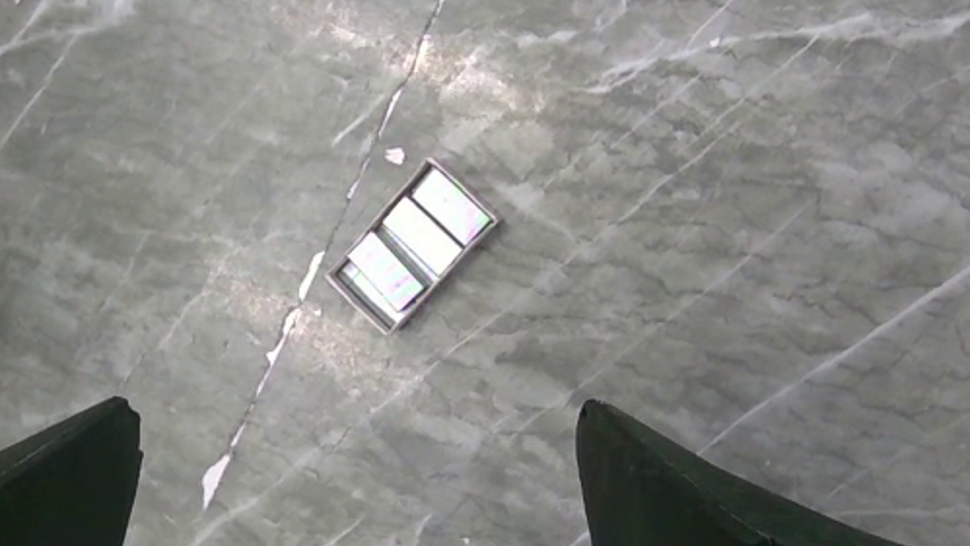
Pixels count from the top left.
Relative to the gripper, is the staples at [416, 243] on the left? Reply YES or NO.
Answer: NO.
How far forward until the jaws are level with the staples at [416, 243] (centimetres)?
Answer: 10.0 centimeters.
